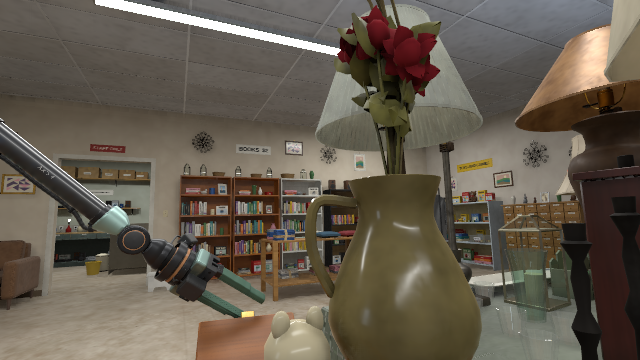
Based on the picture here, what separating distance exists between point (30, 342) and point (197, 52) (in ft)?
10.93

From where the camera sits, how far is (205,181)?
586.3cm

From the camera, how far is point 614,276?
0.58 metres

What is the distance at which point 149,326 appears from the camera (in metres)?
3.19

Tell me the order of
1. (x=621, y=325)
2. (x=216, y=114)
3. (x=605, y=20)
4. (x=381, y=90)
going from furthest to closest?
(x=216, y=114) → (x=605, y=20) → (x=621, y=325) → (x=381, y=90)

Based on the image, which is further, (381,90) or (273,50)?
(273,50)

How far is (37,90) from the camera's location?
4733 mm

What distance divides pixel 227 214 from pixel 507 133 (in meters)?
5.56

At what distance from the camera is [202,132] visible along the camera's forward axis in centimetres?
594.9

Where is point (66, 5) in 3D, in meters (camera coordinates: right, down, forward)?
(-2.348, -1.616, 2.928)

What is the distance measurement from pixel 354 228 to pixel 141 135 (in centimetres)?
456.4

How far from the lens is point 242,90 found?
4920 mm

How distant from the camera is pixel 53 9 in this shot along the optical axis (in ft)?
9.76

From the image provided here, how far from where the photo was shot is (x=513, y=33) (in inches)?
139.92

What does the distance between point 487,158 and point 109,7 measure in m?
6.62

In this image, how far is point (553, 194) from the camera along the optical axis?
537.8 cm

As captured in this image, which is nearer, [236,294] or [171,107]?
[236,294]

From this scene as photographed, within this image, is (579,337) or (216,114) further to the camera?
(216,114)

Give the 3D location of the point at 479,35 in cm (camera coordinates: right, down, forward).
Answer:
(180.8, -163.8, 358.3)

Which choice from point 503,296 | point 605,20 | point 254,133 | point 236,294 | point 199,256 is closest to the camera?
point 199,256

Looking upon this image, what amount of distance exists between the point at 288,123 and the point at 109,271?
4870 mm

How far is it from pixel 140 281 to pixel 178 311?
8.459ft

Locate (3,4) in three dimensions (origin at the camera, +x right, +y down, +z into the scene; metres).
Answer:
(-2.895, -1.605, 2.891)
